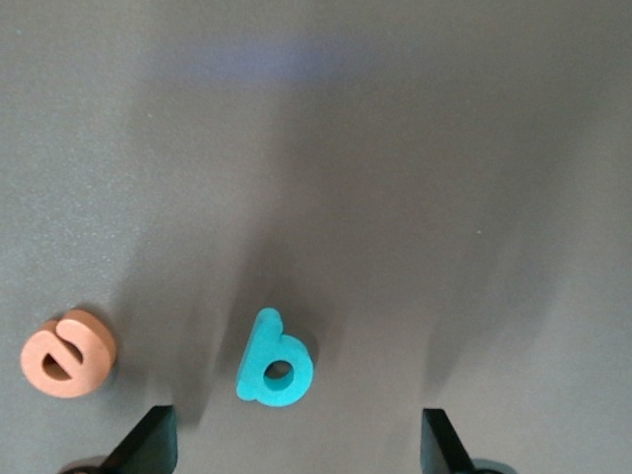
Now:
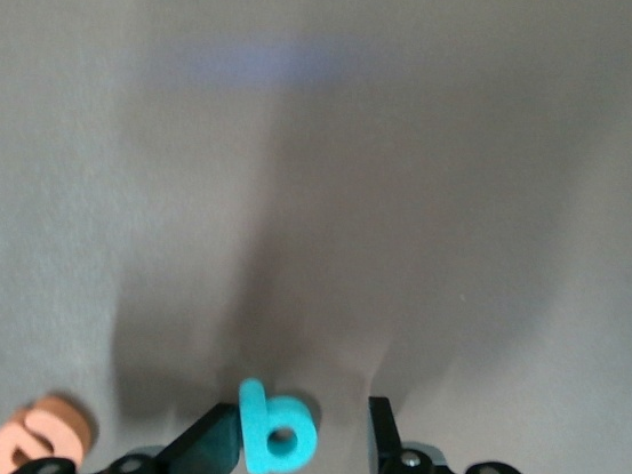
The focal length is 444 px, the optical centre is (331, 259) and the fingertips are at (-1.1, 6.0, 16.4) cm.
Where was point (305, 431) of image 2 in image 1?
[303, 368]
